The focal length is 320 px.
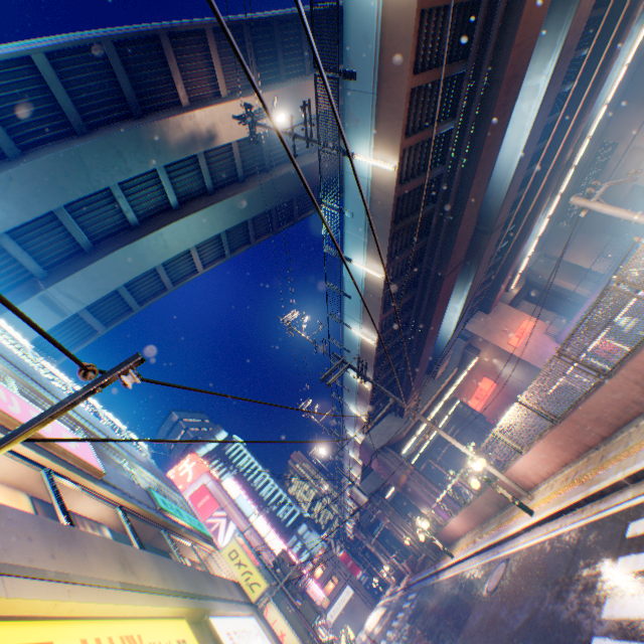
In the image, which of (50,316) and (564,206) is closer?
(50,316)

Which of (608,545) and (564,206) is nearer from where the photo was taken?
(608,545)

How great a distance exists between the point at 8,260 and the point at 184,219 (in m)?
9.20

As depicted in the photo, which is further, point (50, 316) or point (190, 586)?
point (50, 316)

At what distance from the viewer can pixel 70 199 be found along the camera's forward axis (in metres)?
16.2

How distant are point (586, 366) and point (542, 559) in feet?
17.4

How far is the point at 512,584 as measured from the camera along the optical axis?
9406mm

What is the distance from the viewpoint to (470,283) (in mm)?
22547

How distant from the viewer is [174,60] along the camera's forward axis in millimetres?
17688

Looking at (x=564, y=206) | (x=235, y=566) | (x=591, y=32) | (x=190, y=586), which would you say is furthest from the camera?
(x=564, y=206)

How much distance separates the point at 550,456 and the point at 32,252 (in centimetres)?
2573

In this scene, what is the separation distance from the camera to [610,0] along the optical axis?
4363mm

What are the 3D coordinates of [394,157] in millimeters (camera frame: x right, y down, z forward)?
(2565, -5784, 11320)

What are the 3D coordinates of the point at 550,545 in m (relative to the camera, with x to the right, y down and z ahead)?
(6.17, 6.04, 8.68)

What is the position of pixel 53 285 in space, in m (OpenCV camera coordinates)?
(-14.64, -2.01, 17.58)

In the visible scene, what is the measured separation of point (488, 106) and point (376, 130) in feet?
13.6

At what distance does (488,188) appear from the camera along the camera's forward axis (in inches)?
716

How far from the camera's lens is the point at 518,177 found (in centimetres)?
1803

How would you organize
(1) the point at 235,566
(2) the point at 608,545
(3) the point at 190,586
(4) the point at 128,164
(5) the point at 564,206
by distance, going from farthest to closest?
(5) the point at 564,206 → (4) the point at 128,164 → (1) the point at 235,566 → (3) the point at 190,586 → (2) the point at 608,545

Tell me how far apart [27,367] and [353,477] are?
3721 centimetres

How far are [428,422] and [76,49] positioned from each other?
23595 mm

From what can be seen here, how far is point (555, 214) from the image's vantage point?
148 ft

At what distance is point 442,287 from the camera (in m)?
17.8
